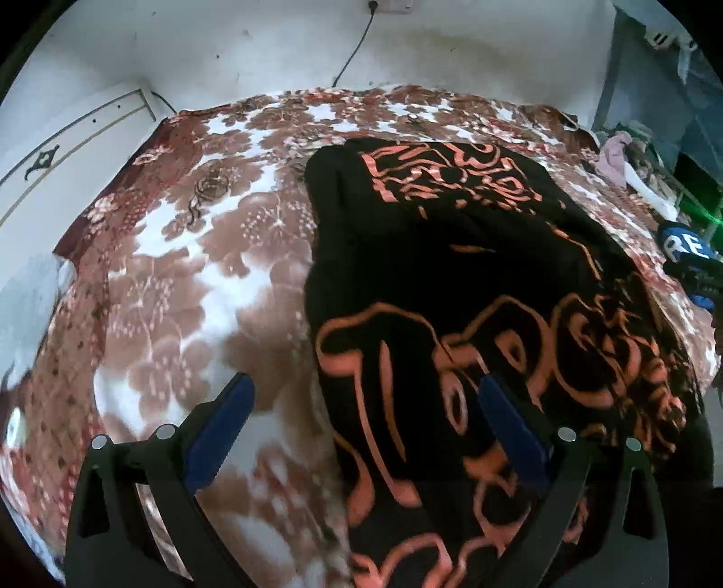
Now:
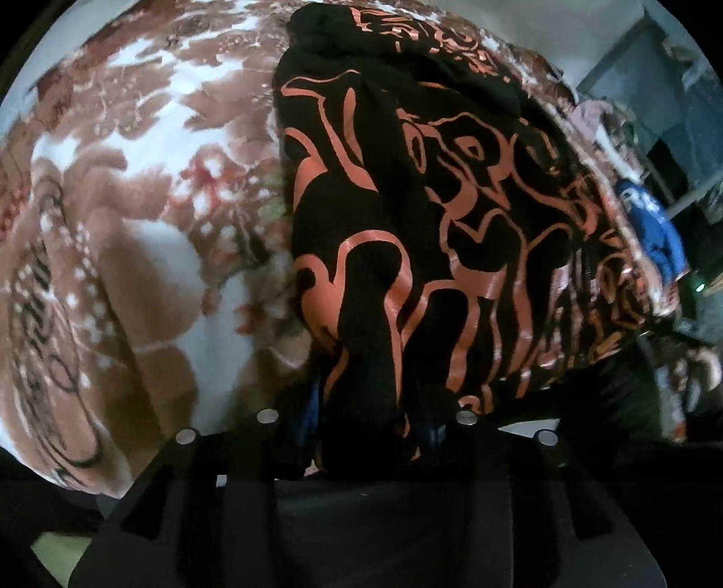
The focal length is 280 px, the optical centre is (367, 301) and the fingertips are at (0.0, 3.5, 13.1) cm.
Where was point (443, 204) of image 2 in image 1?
[478, 468]
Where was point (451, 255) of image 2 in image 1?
[483, 521]
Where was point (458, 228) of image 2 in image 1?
[492, 483]
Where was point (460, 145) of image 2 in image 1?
[500, 349]
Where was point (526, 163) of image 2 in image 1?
[567, 351]
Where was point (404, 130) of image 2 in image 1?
[442, 385]
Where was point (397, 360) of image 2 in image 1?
out of view
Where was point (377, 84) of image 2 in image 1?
[408, 310]
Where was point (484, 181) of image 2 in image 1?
[522, 402]
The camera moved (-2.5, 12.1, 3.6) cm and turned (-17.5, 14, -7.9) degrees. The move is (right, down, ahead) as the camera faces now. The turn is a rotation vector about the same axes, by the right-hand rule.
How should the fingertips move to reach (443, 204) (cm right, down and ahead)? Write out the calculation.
Match in image 1: (478, 468)
Lens distortion: too large to triangulate
Depth ≈ 15.0 cm
Right of the camera ≈ 4.3 cm
Down from the camera ≈ -5.6 cm
From the fingertips = (right, down, depth) − fingertips = (4.3, -5.6, 15.0) − (0.0, 3.5, 13.1) = (4.3, -9.1, 1.9) cm
Would the fingertips close on that exact spot? no
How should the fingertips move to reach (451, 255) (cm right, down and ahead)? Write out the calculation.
Match in image 1: (483, 521)
Lens distortion: too large to triangulate
Depth ≈ 13.9 cm
Right of the camera ≈ 4.3 cm
Down from the camera ≈ -2.4 cm
From the fingertips = (right, down, depth) − fingertips = (4.3, -2.4, 13.9) − (0.0, 3.5, 13.1) = (4.3, -5.9, 0.8) cm
Would the fingertips close on that exact spot? no
